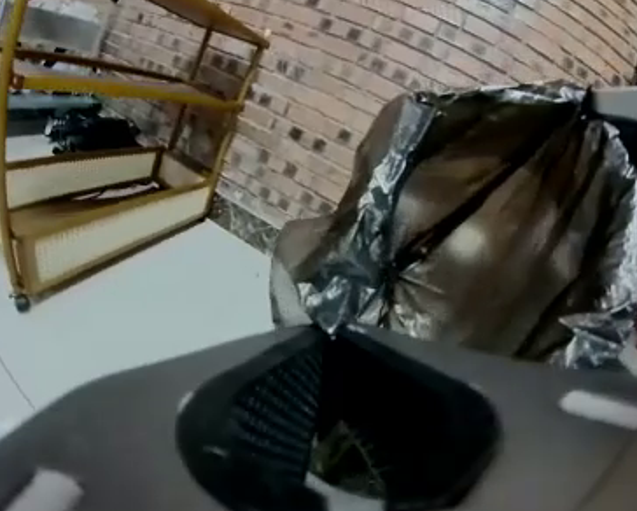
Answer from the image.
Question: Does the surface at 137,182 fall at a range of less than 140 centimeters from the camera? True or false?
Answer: true

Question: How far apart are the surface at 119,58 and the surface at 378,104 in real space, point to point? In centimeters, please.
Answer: 118.3 centimeters

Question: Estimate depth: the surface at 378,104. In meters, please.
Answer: 0.688 meters

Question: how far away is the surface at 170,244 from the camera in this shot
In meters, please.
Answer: 0.785 meters

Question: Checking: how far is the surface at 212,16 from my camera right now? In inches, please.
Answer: 17.2 inches

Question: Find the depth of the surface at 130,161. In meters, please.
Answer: 0.764 meters

